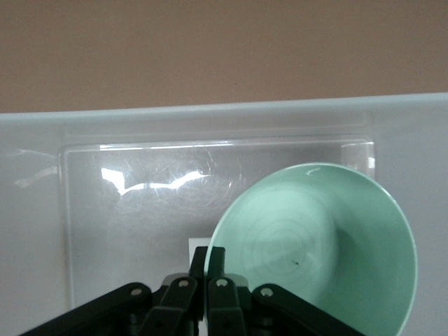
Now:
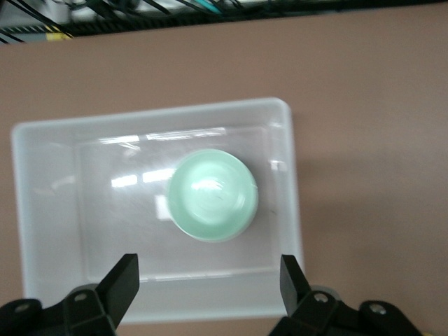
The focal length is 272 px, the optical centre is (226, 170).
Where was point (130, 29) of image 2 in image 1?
out of view
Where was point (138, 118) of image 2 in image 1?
[175, 117]
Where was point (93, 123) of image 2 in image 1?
[91, 120]
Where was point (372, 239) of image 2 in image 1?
out of view
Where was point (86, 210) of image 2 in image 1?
[74, 252]
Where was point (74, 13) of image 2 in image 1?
out of view
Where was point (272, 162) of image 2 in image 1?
hidden
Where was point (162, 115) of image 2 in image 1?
[221, 114]
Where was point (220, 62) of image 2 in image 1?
[297, 33]
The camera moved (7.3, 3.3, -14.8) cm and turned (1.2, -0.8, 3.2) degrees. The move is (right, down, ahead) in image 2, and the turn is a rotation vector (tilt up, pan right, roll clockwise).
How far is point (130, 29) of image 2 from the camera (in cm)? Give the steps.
In image 1: out of view, so can't triangulate
Estimated depth: about 44.4 cm
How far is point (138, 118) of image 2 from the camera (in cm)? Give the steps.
In image 1: (175, 117)
Lens distortion: small
Without the rotation = (175, 117) rotated by (-1.2, 0.8, -3.2) degrees = (176, 126)
Parallax in x = 176 - 138 = 38 px
Pixels from centre = 176 - 226 = -50 px
Depth = (focal length * move right - pixels from centre * move ahead) / parallax = (272 * 7.3 - (-50) * (-14.8)) / 38 = (1985.6 - 740) / 38 = 1245.6 / 38 = 32.8 cm
